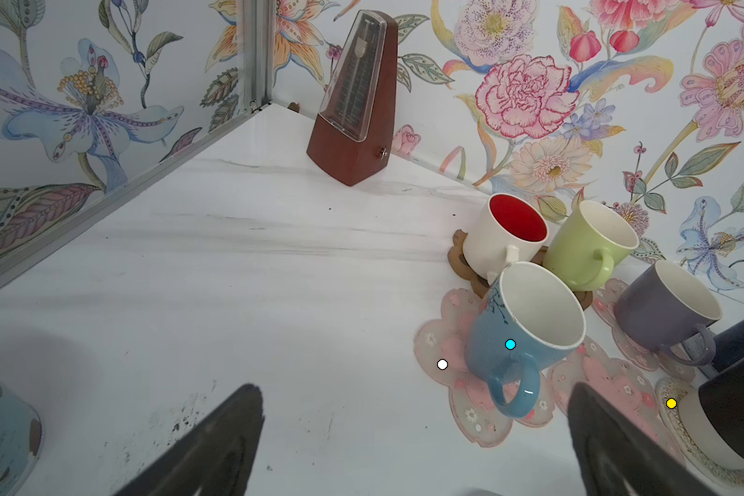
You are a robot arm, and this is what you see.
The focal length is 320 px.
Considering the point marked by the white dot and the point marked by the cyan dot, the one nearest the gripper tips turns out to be the point marked by the cyan dot.
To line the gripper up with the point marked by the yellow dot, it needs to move 31 cm right.
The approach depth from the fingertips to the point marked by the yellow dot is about 18 cm.
